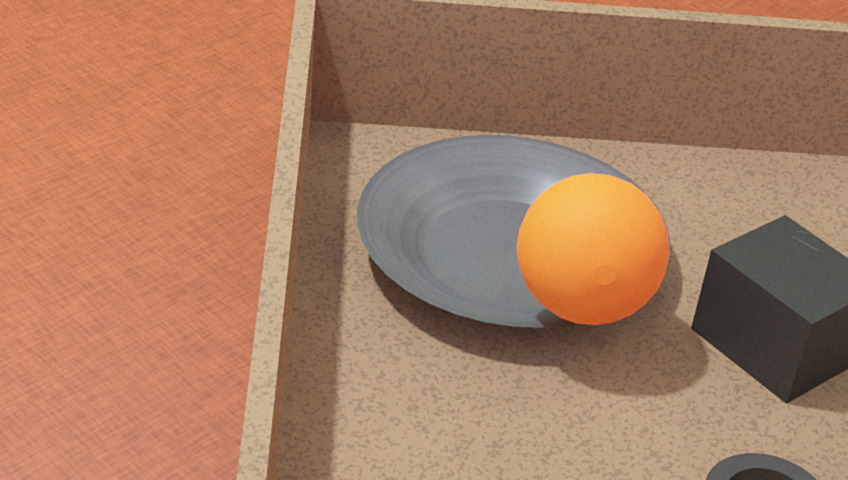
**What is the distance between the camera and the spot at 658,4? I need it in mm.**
~892mm

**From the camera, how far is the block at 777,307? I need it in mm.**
~608mm

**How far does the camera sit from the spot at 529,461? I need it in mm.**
~584mm

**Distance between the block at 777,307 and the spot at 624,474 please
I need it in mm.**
~94mm

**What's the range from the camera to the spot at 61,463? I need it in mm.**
~567mm

